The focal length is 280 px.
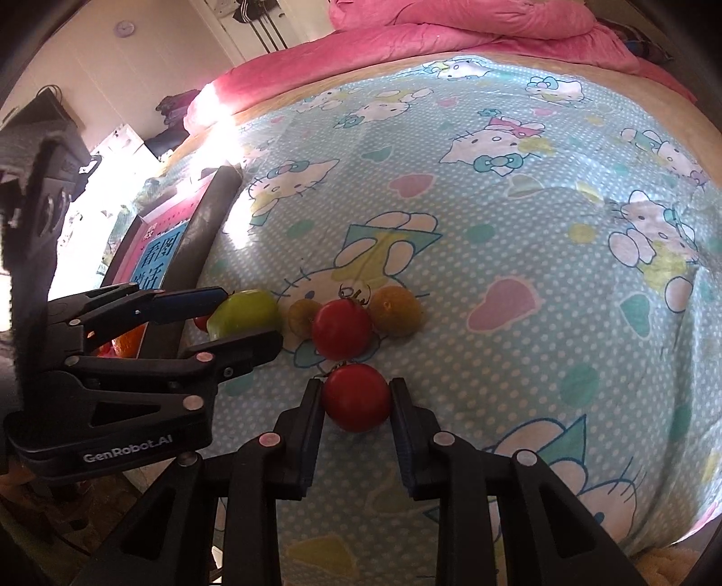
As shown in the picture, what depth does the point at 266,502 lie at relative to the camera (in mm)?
53

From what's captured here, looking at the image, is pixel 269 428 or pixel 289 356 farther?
pixel 289 356

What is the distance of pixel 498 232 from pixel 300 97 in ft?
1.636

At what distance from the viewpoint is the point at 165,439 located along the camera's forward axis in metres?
0.065

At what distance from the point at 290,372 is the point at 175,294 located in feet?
0.283

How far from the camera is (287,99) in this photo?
433 mm

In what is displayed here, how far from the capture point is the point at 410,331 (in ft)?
0.431

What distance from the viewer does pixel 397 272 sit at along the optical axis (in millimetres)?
157

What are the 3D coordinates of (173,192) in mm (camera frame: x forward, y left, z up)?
(310, 270, 180)

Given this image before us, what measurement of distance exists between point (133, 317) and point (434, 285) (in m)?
0.172

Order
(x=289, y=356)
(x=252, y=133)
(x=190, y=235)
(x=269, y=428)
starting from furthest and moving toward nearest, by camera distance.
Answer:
(x=252, y=133) > (x=190, y=235) > (x=289, y=356) > (x=269, y=428)

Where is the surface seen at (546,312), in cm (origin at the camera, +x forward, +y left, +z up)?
(10.9, -8.9, 0.1)

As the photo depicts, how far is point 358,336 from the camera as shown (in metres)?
0.133

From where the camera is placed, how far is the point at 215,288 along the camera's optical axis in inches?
6.46

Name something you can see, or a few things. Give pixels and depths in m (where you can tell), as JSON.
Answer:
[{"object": "pink duvet", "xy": [429, 35]}, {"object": "red tomato", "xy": [356, 397], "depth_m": 0.102}]

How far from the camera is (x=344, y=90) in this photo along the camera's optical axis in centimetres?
35.3

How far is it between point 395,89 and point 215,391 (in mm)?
423

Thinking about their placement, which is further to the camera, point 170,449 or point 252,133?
point 252,133
